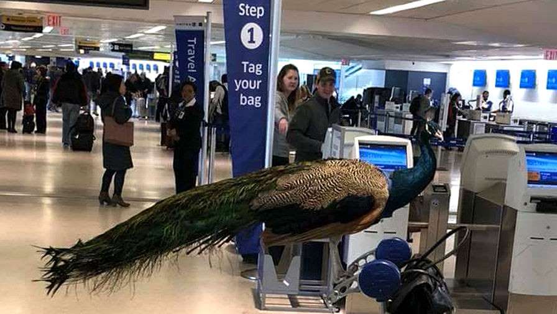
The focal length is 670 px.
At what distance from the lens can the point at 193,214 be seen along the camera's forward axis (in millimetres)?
2465

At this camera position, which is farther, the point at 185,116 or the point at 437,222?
the point at 185,116

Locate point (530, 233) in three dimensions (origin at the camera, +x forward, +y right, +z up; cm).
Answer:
(455, 170, -52)

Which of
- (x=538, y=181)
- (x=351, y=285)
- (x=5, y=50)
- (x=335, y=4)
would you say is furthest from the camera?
(x=5, y=50)

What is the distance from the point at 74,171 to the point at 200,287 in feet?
19.1

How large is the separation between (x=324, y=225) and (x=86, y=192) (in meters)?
7.01

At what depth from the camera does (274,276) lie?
509 centimetres

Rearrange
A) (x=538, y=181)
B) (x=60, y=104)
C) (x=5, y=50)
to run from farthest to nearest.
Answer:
(x=5, y=50)
(x=60, y=104)
(x=538, y=181)

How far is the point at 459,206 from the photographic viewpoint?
540 centimetres

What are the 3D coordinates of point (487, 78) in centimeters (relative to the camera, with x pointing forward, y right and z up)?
(2389, 743, 279)

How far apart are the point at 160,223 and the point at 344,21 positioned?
974cm

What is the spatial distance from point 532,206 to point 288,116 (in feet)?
7.40

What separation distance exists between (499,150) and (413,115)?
1067 cm

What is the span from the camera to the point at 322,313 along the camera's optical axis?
5051 millimetres

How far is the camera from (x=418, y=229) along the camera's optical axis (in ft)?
16.2

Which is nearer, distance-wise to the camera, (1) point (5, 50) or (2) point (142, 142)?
(2) point (142, 142)

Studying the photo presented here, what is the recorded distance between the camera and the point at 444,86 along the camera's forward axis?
27.3 meters

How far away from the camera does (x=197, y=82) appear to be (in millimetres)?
8539

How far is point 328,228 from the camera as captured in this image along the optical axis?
7.86ft

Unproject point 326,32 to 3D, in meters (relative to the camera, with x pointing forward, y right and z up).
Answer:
(11.92, 0.84, 2.20)

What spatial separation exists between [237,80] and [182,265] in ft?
6.19

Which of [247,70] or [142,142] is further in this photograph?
[142,142]

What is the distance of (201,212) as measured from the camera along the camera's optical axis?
2457mm
